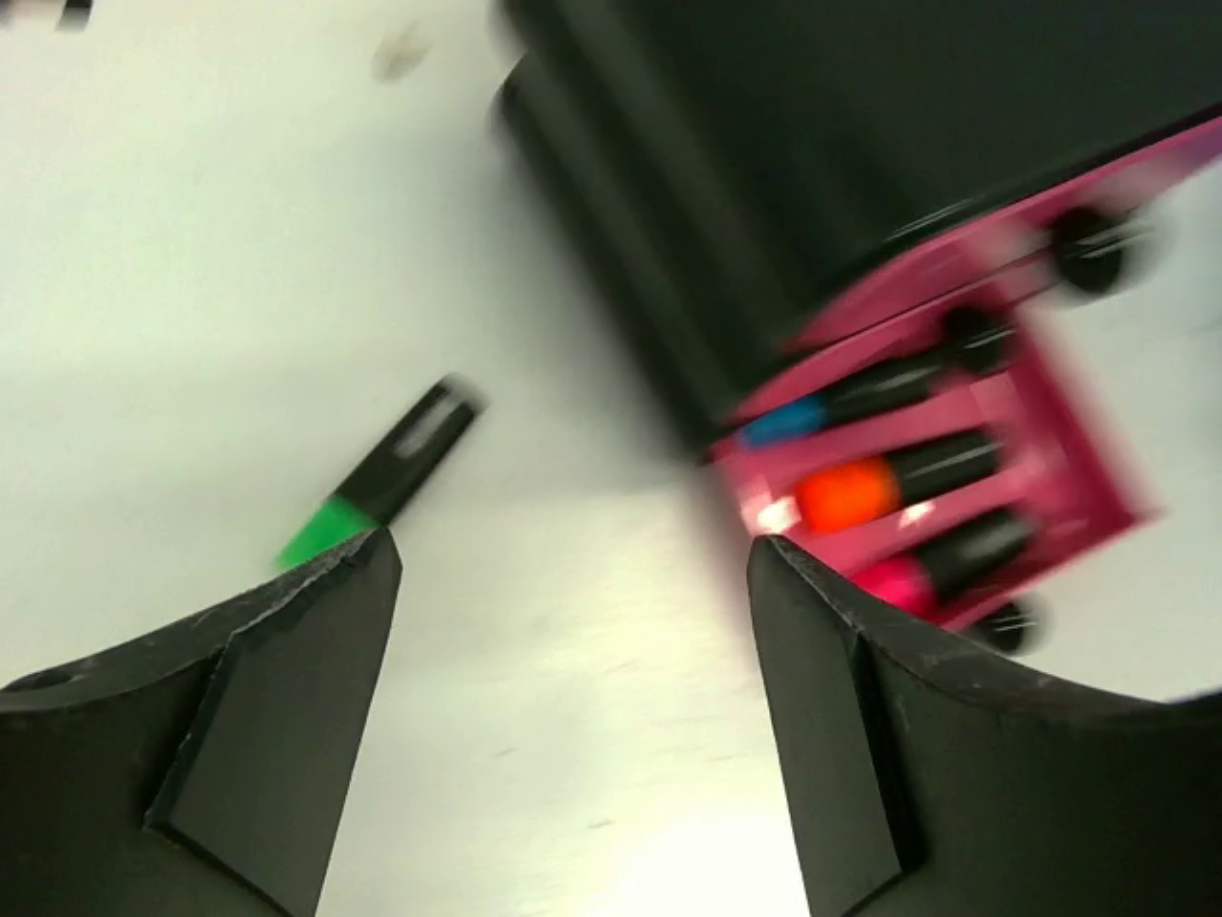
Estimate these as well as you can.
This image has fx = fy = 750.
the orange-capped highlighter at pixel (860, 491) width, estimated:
0.024 metres
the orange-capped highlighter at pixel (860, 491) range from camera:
0.325 metres
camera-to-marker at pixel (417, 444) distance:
0.321 metres
